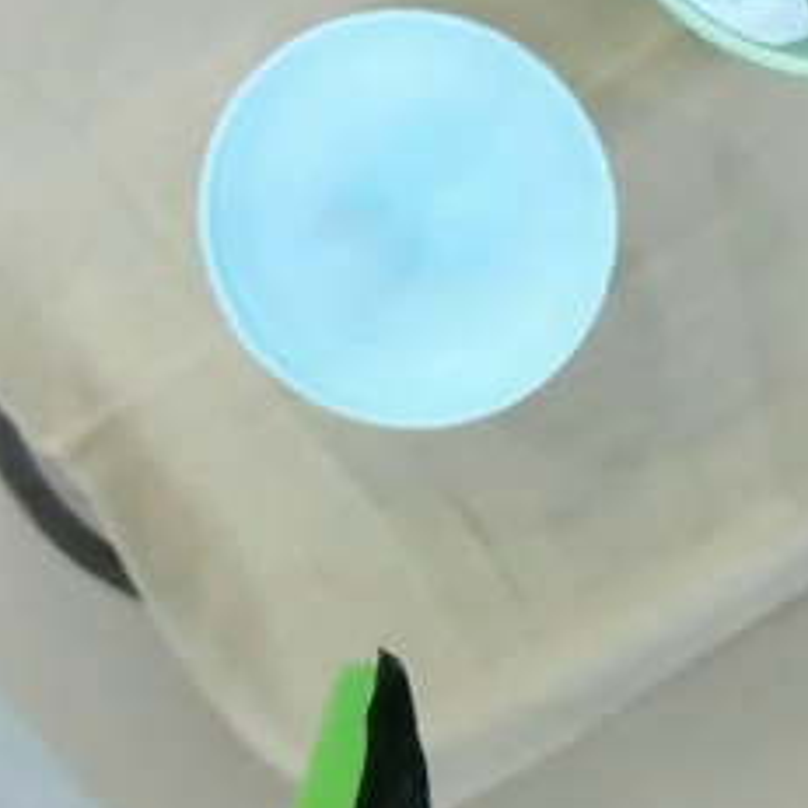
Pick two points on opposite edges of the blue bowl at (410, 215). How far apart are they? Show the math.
True size ≈ 11.2 cm
Edges: (409, 12), (409, 428)
Size in pixels = 428 - 12 = 416 px
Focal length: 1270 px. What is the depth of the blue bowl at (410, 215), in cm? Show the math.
Depth = focal length × true size / size in pixels = 1270 × 11.2 / 416 = 34.2 cm
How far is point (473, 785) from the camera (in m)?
0.421
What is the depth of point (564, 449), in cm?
38.3
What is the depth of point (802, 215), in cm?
37.3
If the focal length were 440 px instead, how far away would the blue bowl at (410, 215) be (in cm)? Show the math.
Depth = focal length × true size / size in pixels = 440 × 11.2 / 416 = 11.8 cm
